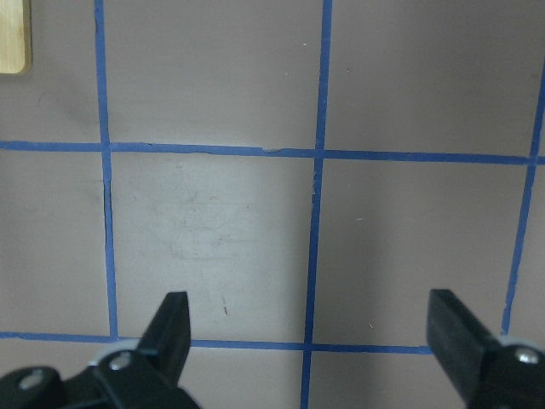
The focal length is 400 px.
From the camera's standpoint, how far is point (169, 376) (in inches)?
4.47

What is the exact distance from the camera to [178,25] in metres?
0.420

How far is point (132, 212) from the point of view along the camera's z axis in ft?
1.508

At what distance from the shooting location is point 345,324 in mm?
485

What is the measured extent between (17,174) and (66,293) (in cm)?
15.1

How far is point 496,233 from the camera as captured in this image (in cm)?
46.1

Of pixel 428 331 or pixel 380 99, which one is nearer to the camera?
pixel 428 331

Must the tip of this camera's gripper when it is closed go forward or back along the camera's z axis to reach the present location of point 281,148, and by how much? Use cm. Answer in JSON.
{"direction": "forward", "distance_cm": 28.5}

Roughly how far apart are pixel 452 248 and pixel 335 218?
142 mm

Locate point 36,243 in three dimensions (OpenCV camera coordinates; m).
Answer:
(-0.287, 0.047, 0.468)

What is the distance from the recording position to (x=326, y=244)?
0.465 meters

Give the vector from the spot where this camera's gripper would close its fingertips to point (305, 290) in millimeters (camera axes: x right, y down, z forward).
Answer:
(19, 65, 318)

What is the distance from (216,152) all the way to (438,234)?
0.893ft

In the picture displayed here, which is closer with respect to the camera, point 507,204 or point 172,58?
point 172,58

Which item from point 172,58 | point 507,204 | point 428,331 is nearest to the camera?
point 428,331

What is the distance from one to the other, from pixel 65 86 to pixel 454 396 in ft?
1.943

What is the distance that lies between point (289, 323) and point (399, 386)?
16.5cm

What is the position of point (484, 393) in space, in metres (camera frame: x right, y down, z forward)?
(0.041, 0.038, 0.080)

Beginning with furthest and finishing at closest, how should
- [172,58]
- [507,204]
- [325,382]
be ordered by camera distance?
1. [325,382]
2. [507,204]
3. [172,58]

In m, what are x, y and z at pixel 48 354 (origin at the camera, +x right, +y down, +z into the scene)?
(-0.288, 0.189, 0.496)

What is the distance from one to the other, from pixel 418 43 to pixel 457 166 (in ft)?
0.463

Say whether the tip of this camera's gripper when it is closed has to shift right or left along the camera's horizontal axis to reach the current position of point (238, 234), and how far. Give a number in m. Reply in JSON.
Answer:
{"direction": "left", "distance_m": 0.059}

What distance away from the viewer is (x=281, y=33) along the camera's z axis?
0.421 meters

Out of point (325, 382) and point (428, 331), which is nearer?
point (428, 331)

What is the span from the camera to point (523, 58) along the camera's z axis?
423 millimetres

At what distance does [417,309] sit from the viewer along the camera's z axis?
481 millimetres

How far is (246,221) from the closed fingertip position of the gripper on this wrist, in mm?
306
